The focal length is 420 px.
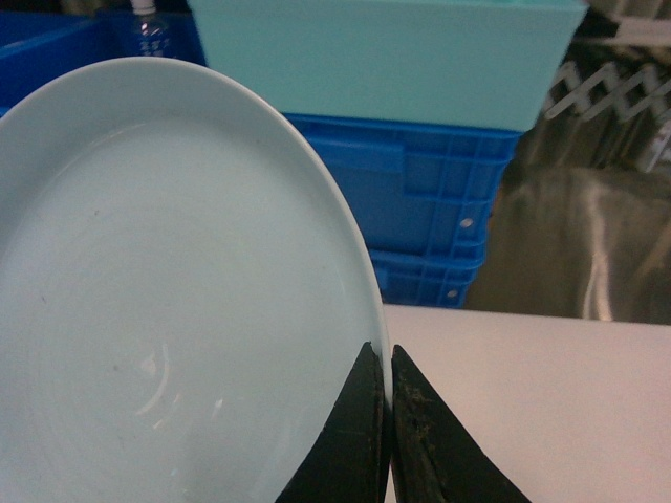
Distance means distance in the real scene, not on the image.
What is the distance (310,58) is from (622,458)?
444 mm

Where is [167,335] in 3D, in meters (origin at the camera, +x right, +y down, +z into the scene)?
(-0.053, 0.023, 0.128)

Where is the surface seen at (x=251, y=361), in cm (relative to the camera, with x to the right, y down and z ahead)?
(-2.5, 2.8, 11.7)

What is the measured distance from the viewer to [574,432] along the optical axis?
0.39 meters

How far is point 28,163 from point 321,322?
0.370ft

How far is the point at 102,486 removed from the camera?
0.413ft

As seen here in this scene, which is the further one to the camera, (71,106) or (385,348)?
(71,106)

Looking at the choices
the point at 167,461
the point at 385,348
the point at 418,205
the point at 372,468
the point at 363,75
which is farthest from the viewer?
the point at 418,205

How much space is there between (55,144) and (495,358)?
424 mm

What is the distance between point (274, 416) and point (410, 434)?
5.1 centimetres

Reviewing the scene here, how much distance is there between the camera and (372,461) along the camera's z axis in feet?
0.22

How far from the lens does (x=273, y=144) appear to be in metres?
0.11

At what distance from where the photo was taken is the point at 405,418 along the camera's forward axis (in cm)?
7.5

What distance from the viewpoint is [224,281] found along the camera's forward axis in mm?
123

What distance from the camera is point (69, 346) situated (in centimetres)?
13.8

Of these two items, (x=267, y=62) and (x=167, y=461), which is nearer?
(x=167, y=461)

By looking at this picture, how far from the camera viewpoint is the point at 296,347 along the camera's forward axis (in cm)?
11.2

